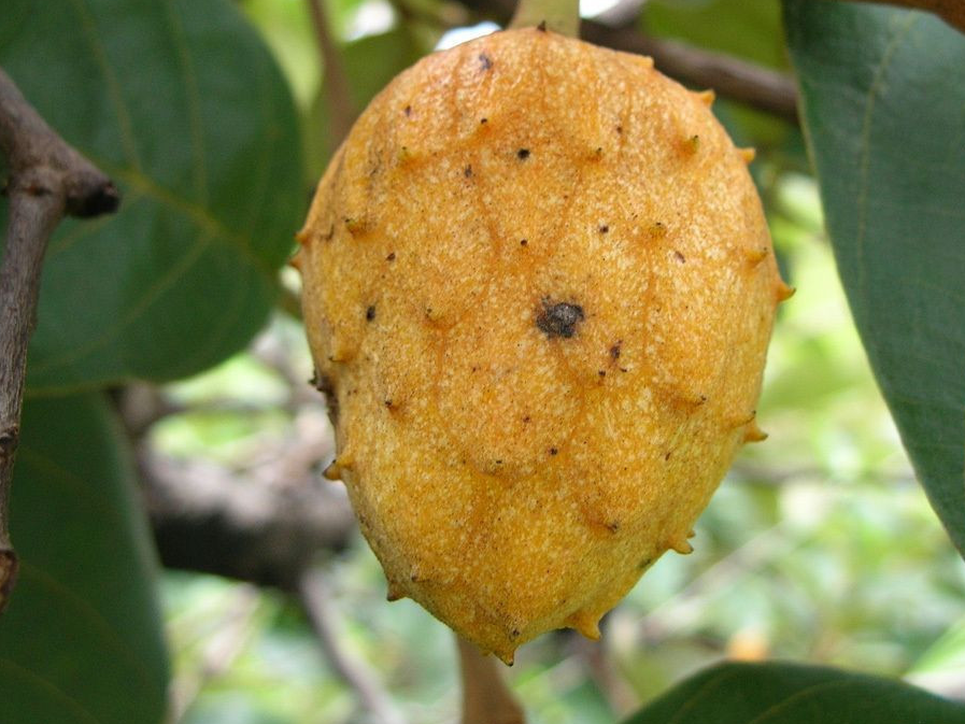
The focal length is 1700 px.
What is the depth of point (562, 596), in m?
0.20
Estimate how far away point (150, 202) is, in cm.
26.0
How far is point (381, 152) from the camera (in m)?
0.21
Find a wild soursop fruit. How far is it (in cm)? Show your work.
Pixel: (536, 325)
Edges: (510, 656), (553, 37)
Apparent size = √((553 − 510)² + (656 − 37)²) = 620 px
Real size ≈ 7.2 cm
Distance = focal length × real size ÷ apparent size = 1700 × 7.2 ÷ 620 = 19.7 cm
